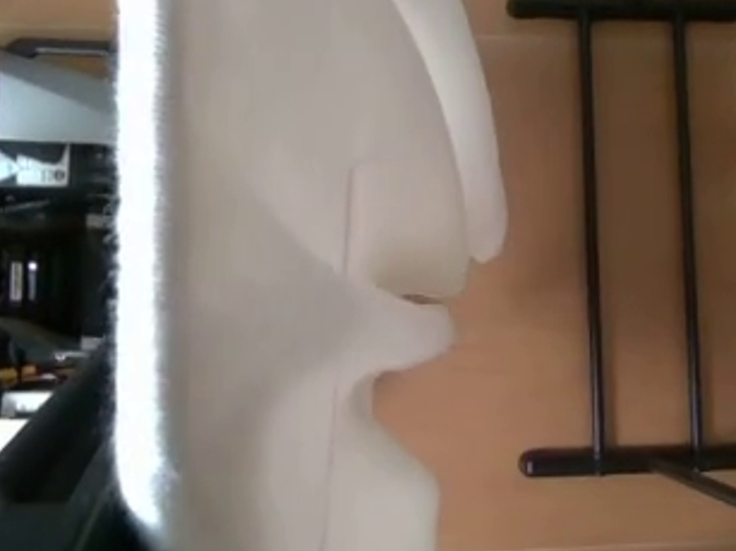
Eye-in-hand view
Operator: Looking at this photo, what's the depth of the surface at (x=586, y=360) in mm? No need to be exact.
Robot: around 1196mm
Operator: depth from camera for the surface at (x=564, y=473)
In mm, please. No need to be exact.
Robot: around 1157mm
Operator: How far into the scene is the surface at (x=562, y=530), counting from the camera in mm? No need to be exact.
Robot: around 1165mm
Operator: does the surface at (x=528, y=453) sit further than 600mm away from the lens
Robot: yes
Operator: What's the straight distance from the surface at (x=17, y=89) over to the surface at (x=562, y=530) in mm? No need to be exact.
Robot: around 965mm
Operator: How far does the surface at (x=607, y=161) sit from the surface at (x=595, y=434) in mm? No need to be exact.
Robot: around 448mm
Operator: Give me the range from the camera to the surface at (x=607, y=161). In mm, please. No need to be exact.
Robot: around 1232mm
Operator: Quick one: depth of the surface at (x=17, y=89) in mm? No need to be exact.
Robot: around 971mm
